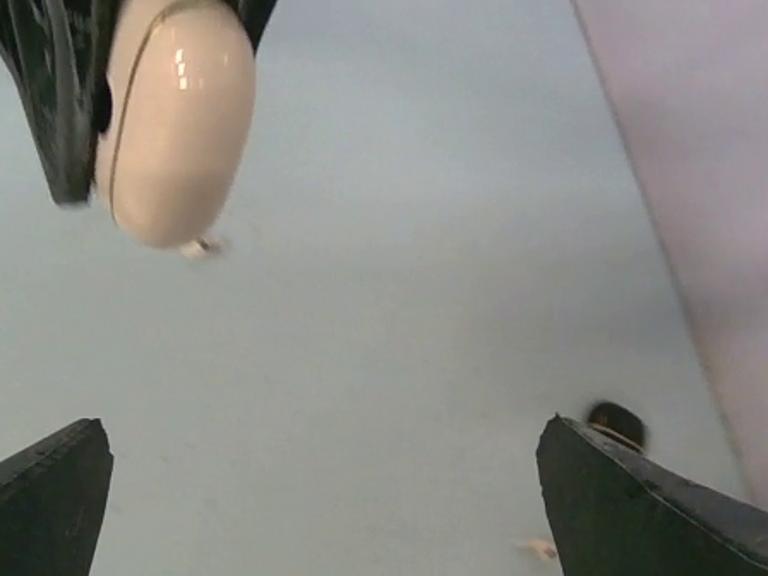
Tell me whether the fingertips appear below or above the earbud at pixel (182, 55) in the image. Below.
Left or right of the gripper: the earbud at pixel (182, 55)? Left.
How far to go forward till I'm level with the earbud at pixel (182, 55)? Approx. 4.2 cm.
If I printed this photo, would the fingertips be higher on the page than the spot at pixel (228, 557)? Yes.
